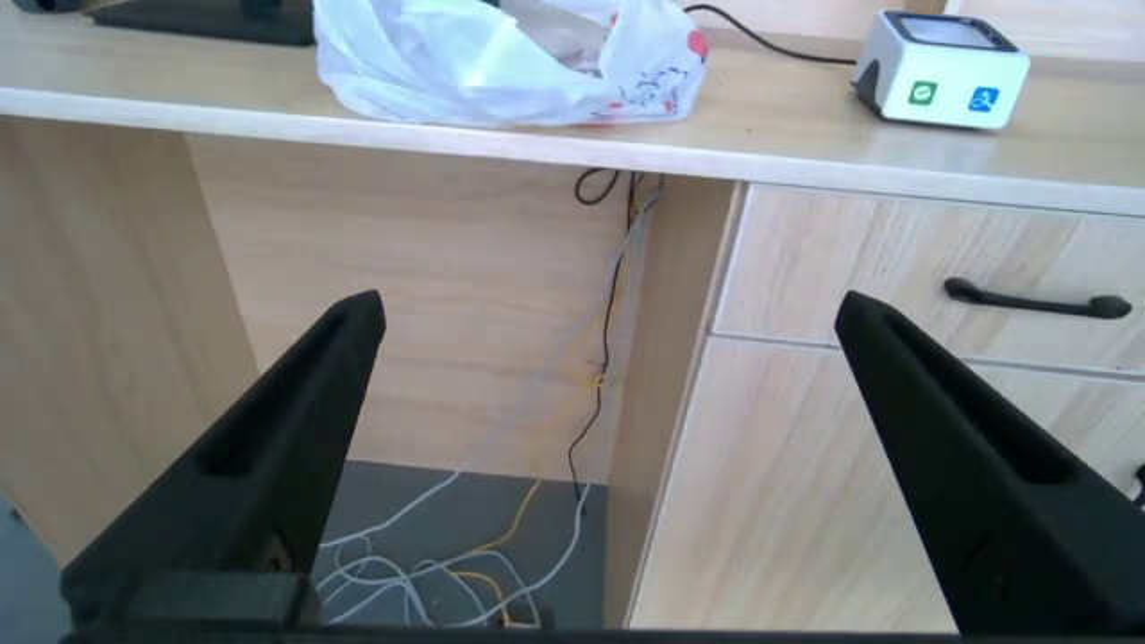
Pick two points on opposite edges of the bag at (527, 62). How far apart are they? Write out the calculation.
Real size ≈ 28.6 cm
Endpoints: (317, 62), (703, 62)
Apparent size = 703 - 317 = 386 px
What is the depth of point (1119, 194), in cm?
37.6
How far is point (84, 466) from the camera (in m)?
0.810
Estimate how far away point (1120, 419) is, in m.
0.503
